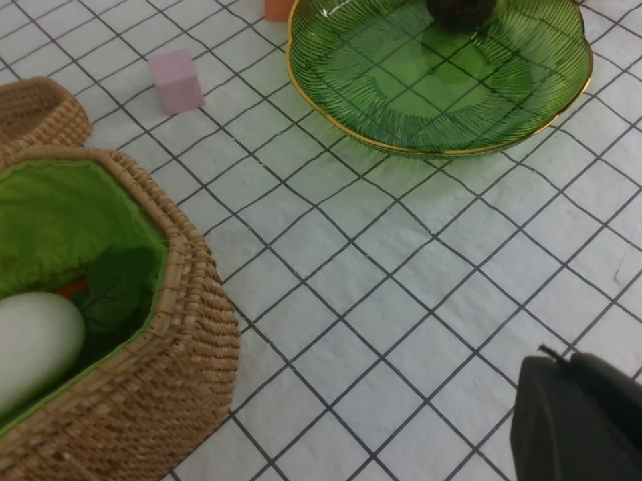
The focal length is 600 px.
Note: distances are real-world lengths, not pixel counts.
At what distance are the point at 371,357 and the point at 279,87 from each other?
0.276 meters

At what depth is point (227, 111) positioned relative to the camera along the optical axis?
543mm

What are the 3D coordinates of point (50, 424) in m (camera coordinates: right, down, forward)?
(-0.115, 0.079, 0.259)

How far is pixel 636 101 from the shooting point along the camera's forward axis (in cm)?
52.1

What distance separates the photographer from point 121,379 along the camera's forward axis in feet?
0.887

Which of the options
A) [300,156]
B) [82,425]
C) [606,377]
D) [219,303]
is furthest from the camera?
[300,156]

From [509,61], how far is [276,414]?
374 mm

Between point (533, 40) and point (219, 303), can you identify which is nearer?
point (219, 303)

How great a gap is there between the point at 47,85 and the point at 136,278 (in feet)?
0.641

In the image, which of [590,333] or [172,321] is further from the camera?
[590,333]

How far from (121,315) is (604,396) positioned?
32.9cm

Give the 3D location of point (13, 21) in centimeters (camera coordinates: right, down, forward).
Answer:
(-32.1, -22.9, 63.8)

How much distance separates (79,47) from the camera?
23.93 inches

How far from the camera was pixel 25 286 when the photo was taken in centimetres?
39.1

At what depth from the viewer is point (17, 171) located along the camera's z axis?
13.54 inches

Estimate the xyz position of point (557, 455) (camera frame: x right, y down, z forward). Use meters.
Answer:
(0.034, 0.031, 0.086)

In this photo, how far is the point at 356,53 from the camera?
22.55 inches

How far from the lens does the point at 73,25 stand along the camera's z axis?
2.061 ft

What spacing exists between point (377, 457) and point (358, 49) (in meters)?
0.377

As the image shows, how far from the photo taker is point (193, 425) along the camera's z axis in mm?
342

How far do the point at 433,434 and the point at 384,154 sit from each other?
0.232 meters

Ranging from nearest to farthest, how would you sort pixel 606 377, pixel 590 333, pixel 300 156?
pixel 606 377 → pixel 590 333 → pixel 300 156

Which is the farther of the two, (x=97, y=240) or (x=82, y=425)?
(x=97, y=240)
